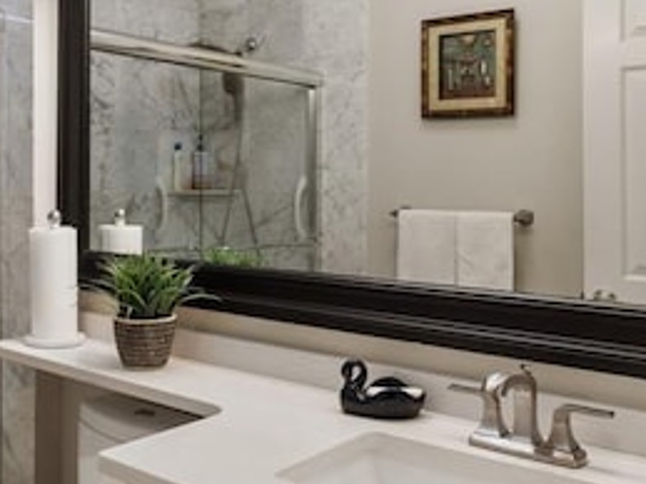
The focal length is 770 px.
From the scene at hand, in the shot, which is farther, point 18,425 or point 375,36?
point 18,425

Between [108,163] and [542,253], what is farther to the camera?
[108,163]

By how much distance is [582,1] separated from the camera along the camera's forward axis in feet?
4.28

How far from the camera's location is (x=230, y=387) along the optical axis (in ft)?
5.07

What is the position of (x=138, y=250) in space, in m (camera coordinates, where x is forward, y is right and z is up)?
(1.91, -0.47, -0.02)

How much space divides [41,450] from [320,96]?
4.12ft

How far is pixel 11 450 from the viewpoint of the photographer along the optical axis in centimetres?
208

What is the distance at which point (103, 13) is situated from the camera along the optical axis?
1913mm

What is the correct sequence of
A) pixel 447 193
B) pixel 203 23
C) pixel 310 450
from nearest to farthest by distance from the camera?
pixel 310 450 → pixel 447 193 → pixel 203 23

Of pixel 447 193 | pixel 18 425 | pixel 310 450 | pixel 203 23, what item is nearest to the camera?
pixel 310 450

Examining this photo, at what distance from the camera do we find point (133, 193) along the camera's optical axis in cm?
191

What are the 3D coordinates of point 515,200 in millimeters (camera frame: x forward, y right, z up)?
(1388, 305, 73)

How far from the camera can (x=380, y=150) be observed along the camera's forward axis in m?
1.51

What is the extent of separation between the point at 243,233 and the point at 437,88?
1.77 feet

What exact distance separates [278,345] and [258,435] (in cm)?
41

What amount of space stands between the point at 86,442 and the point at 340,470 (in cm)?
71

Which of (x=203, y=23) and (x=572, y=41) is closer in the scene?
(x=572, y=41)

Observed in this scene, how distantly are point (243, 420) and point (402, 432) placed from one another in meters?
0.26

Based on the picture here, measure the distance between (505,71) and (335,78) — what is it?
33 cm

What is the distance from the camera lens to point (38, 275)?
1.80 meters

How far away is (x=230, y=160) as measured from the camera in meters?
1.74

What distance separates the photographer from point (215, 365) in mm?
1737

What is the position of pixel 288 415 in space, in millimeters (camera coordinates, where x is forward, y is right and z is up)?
(1377, -70, -298)
